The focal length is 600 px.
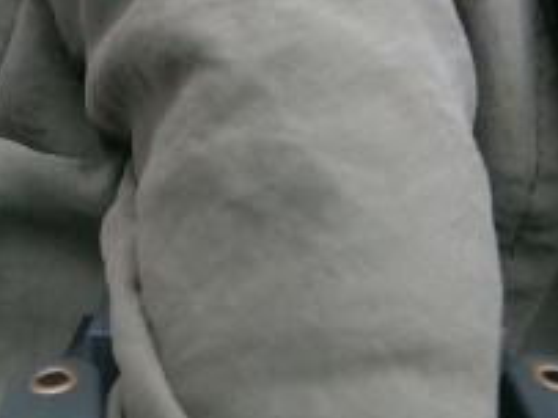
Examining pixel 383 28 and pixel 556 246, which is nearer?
pixel 383 28

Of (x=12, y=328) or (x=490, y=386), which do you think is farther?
(x=12, y=328)

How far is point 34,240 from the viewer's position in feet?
0.353

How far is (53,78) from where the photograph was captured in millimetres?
118

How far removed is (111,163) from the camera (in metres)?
0.108

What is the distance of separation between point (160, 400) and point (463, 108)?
0.180 feet

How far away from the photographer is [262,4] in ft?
0.252

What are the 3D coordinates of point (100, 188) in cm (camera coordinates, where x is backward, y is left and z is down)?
(-10.5, 3.2, -0.4)

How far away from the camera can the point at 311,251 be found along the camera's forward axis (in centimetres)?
6.6

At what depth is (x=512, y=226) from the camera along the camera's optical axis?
0.341 ft

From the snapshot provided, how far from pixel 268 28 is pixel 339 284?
33 millimetres

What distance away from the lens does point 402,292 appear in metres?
0.065

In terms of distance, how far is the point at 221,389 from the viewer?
0.064m

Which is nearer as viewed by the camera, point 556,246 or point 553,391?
point 553,391

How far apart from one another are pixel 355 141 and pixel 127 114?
0.040 meters

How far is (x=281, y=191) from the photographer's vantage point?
68 mm

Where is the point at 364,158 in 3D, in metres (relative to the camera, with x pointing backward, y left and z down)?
(-0.069, -0.009, -0.006)

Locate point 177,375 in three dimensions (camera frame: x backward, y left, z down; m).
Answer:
(-0.067, 0.012, 0.019)

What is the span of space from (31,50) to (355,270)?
87mm
